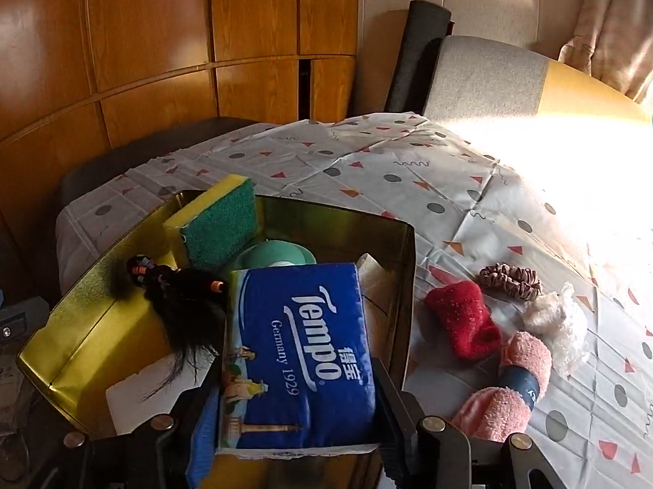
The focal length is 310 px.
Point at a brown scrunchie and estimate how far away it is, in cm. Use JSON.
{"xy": [520, 283], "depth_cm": 27.4}
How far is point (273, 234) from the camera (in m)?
0.354
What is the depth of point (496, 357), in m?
0.229
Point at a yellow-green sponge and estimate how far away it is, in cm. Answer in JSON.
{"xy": [216, 224], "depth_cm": 28.3}
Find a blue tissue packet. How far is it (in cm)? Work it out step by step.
Pixel: (297, 383)
Edge pixels: (224, 361), (369, 359)
Apparent size = √((369 − 224)² + (361 − 359)²) = 145 px
Actual size ≈ 4.9 cm
Depth = focal length × actual size / apparent size = 310 × 4.9 / 145 = 10.5 cm
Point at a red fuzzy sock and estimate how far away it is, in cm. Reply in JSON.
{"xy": [459, 306], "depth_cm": 24.4}
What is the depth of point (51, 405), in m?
0.151
